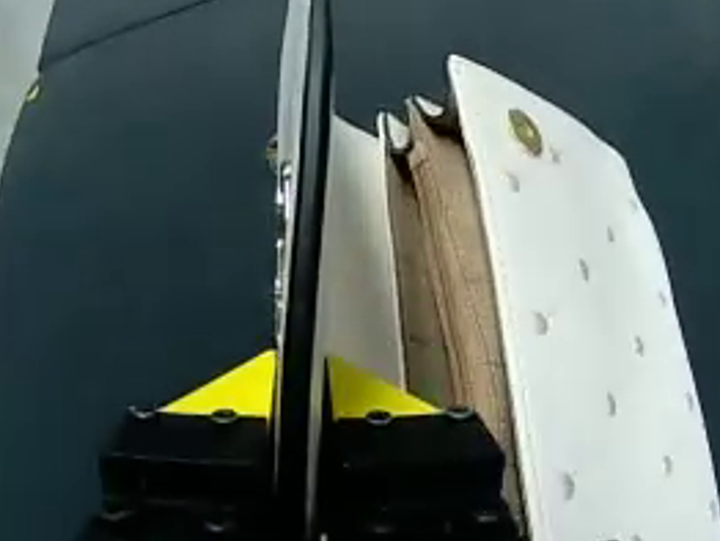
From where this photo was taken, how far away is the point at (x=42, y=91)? About 0.450 m
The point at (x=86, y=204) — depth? About 0.377 m
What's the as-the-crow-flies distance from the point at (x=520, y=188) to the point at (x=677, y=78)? About 0.232 m
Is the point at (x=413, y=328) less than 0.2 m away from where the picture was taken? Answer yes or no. Yes
